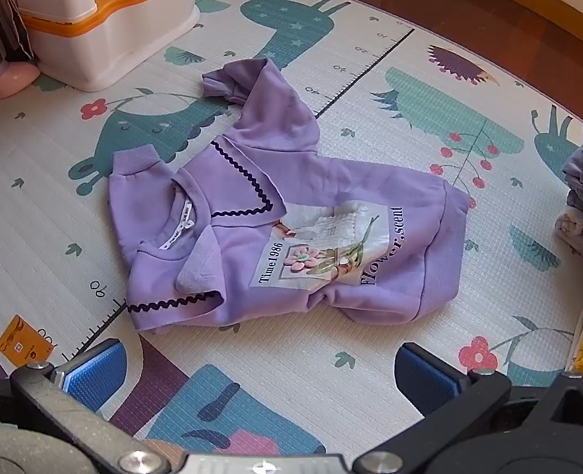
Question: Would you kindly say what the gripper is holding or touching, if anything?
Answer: Nothing; it appears empty.

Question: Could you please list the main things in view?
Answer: A garment, a patterned mat, part of a white container, part of a wooden floor, gripper fingers

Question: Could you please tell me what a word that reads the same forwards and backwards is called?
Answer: Such a word is called a palindrome.

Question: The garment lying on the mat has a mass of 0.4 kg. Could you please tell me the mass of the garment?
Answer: 0.4 kg

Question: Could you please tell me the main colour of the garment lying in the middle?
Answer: The garment is mainly light purple.

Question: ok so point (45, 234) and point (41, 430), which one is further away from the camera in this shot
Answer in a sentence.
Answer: Point (45, 234) lies farther out.

